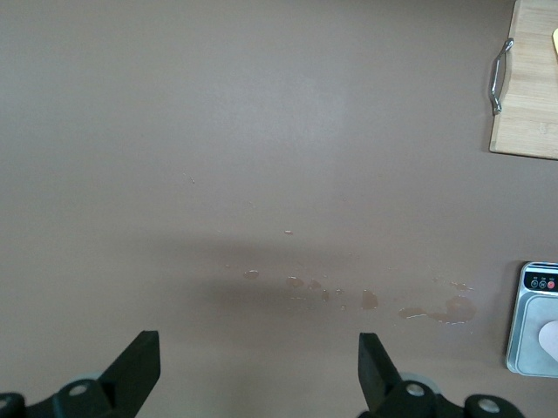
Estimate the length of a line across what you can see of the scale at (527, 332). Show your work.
Physical size ≈ 19.7 cm
Opposite edges: (531, 262), (531, 376)
Size in the image = 376 - 262 = 114 px
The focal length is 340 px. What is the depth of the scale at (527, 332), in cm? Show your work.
Distance = focal length * physical size / size in the image = 340 * 19.7 / 114 = 58.8 cm
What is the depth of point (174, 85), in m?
0.533
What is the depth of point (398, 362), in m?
0.605
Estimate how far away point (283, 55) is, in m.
0.531
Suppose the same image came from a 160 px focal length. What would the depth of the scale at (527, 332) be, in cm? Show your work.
Distance = focal length * physical size / size in the image = 160 * 19.7 / 114 = 27.6 cm
